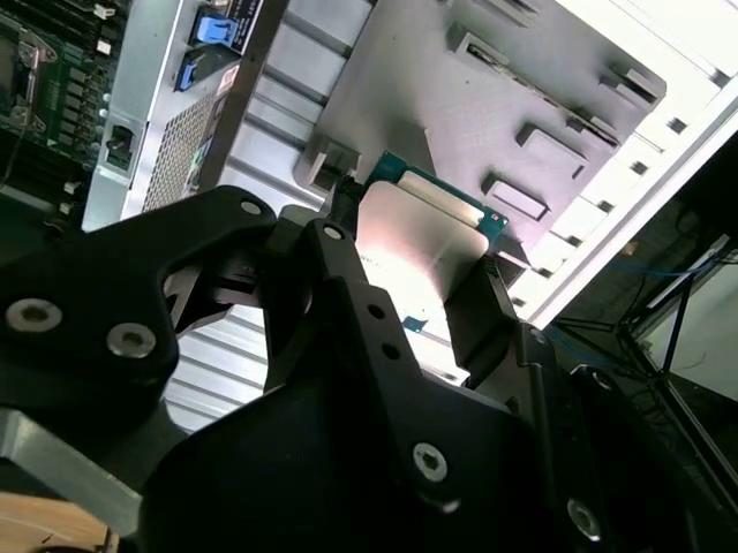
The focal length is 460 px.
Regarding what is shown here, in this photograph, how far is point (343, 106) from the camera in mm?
345

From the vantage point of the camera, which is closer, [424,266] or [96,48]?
[424,266]

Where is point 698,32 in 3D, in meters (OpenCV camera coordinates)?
(0.233, -0.169, 0.319)

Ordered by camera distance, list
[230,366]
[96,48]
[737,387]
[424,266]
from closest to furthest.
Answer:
[424,266]
[96,48]
[230,366]
[737,387]

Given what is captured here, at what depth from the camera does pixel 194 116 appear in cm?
26.7

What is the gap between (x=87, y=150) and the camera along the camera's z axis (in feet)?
1.146

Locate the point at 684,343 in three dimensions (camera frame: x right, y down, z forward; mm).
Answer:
(963, 216, 1373)

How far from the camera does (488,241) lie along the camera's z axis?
0.521 feet

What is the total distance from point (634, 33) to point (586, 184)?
4.40 inches

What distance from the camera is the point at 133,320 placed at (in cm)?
7.0

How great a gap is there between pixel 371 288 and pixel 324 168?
270 millimetres

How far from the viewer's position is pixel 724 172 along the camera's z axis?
1.126 meters

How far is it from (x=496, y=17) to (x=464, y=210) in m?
0.221

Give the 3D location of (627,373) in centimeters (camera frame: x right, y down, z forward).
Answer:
(79.9, 31.0, 139.0)

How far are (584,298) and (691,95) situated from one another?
1204mm

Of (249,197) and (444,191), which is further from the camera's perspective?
(444,191)

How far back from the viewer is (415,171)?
0.526 feet

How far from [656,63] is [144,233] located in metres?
0.378

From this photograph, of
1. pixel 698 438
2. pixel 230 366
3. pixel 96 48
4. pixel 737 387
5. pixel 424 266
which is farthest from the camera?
pixel 737 387

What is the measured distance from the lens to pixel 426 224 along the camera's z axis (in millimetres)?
154

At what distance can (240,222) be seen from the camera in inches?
4.08

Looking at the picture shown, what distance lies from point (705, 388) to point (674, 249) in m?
0.613

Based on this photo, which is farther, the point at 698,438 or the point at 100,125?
the point at 698,438
